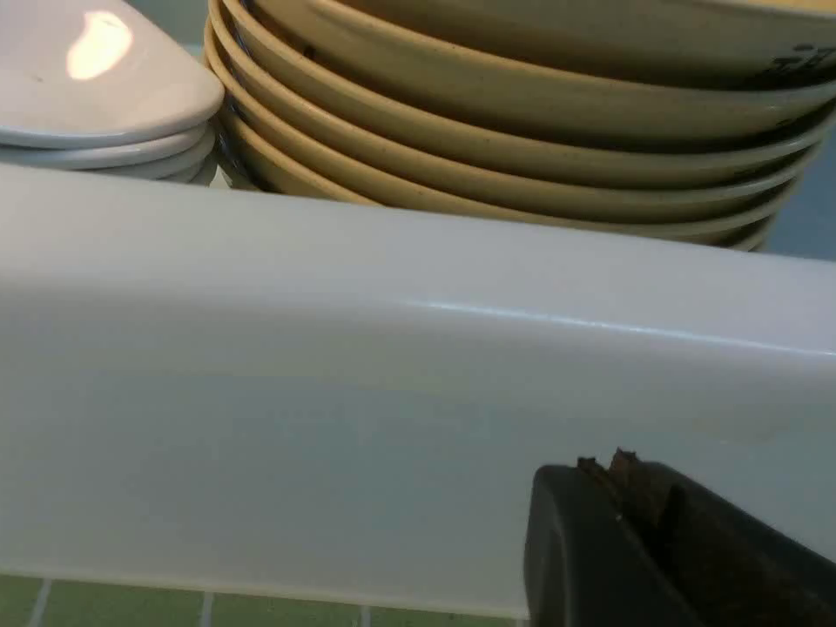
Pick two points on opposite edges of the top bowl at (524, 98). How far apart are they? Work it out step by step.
Real size ≈ 14.0 cm
Edges: (312, 55), (806, 113)
Size in pixels = √((806 - 312)² + (113 - 55)²) = 497 px
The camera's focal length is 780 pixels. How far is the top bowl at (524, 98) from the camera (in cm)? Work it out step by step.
Depth = focal length · real size / size in pixels = 780 · 14.0 / 497 = 22.0 cm
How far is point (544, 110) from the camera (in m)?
0.21
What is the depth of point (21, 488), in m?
0.19
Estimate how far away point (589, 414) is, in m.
0.16
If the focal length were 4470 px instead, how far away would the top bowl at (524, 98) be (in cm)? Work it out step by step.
Depth = focal length · real size / size in pixels = 4470 · 14.0 / 497 = 125.9 cm
